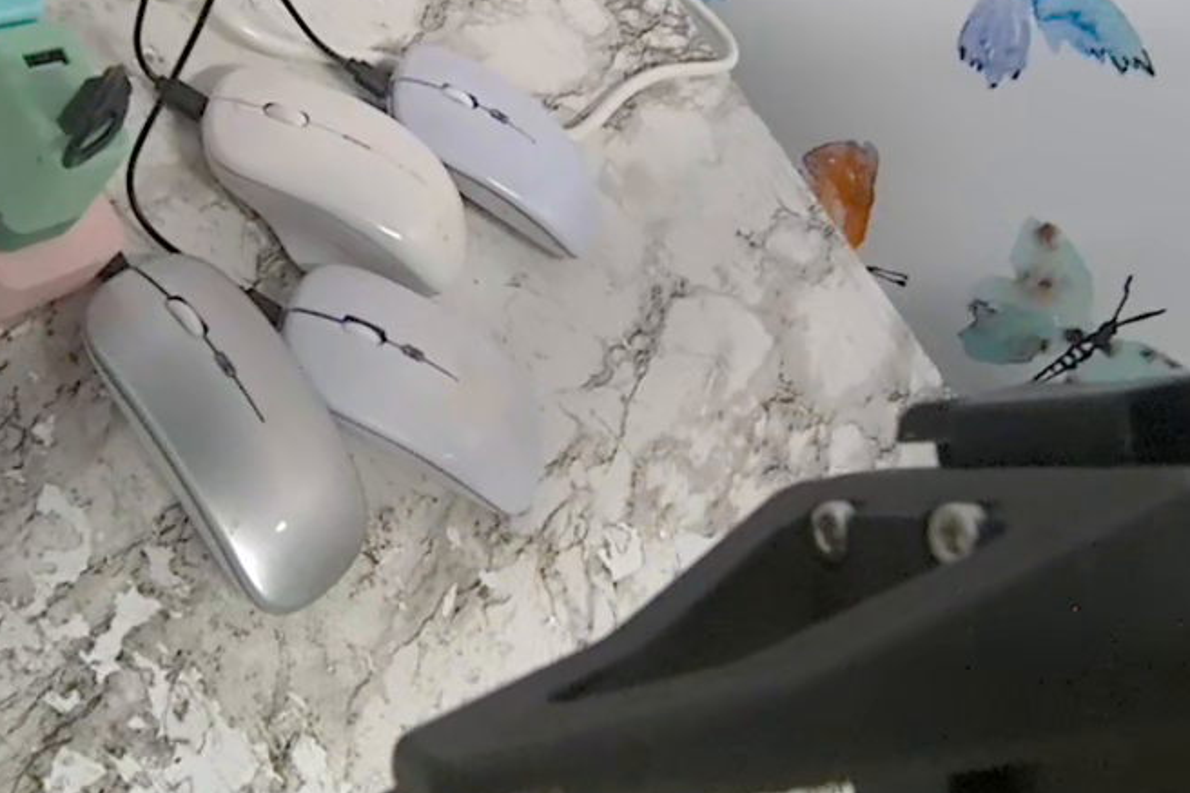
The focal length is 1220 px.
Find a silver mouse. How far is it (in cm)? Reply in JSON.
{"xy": [182, 343], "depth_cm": 36.6}
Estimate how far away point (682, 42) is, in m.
0.674
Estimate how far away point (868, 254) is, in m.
0.768
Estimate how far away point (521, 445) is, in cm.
44.3
